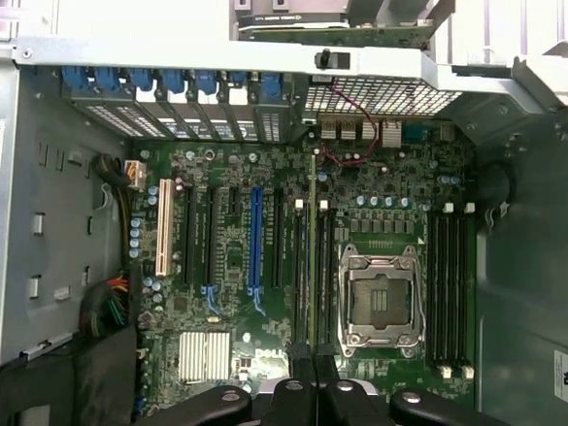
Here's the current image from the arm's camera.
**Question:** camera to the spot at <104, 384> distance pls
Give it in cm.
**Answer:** About 26.9 cm

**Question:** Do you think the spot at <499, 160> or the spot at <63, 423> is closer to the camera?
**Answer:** The spot at <63, 423>

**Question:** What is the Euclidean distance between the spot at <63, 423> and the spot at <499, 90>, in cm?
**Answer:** About 33.0 cm

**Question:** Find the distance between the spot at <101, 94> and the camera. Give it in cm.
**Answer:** About 24.9 cm

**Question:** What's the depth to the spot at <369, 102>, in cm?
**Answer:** About 29.7 cm

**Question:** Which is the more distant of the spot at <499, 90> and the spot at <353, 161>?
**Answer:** The spot at <353, 161>

